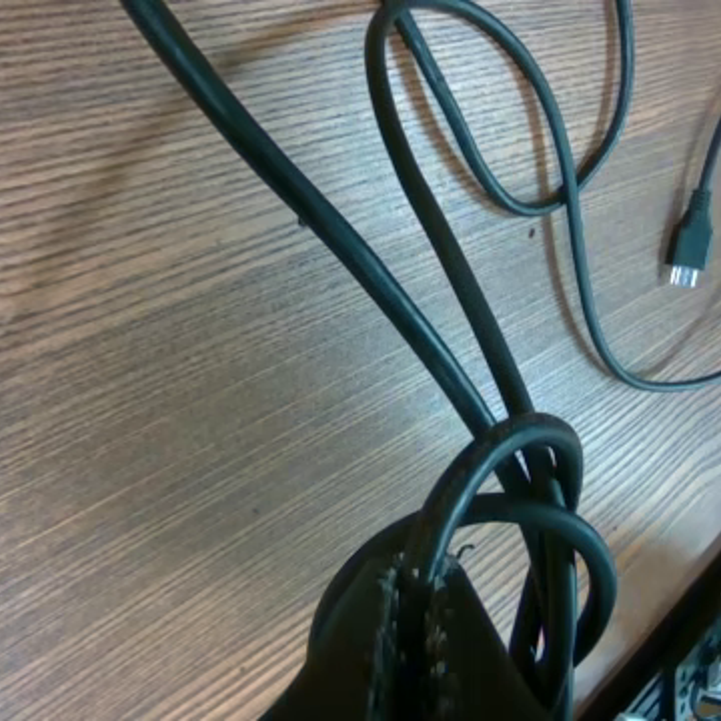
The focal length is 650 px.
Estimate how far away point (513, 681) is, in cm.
6.1
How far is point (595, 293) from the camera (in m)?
0.32
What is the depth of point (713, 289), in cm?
40.3
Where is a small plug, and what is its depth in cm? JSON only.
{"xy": [689, 241], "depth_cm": 34.7}
